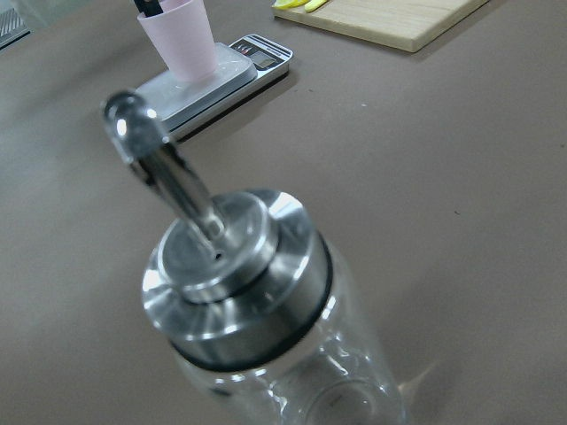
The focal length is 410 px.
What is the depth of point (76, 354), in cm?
33.3
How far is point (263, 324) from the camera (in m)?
0.100
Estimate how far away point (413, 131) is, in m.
0.370
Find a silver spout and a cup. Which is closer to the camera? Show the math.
Silver spout: pixel (138, 135), depth ≈ 8.4 cm
Cup: pixel (180, 33), depth ≈ 43.7 cm
Depths: 8.4 < 43.7
Closer to the camera: silver spout
